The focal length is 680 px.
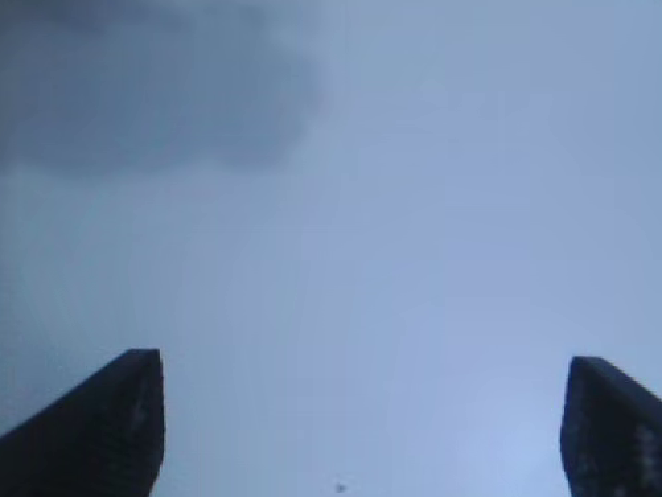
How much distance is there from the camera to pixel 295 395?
288mm

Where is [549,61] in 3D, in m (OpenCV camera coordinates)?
(0.093, -0.079, 0.282)

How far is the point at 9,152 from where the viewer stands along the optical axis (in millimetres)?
288

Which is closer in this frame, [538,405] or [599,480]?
[599,480]

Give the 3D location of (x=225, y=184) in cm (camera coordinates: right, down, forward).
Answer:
(-4.4, -2.7, 28.6)

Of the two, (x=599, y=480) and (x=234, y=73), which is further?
(x=234, y=73)

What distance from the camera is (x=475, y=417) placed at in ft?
0.941

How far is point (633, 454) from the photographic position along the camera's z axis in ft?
0.312

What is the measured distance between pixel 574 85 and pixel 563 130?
0.064 ft

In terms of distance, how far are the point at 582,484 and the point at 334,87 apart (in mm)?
206

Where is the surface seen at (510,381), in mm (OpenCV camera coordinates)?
(76, 56, 286)

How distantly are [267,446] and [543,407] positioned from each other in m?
0.117

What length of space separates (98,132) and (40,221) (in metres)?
0.044

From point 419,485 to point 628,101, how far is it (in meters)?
0.185

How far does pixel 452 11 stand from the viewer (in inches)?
11.13

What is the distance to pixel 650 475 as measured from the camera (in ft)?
0.297

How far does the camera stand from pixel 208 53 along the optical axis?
28.5 cm

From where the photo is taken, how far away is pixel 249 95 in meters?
0.285

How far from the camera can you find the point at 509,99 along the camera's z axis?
0.928ft

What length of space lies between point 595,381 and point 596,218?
0.633ft

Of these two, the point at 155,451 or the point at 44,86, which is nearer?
the point at 155,451
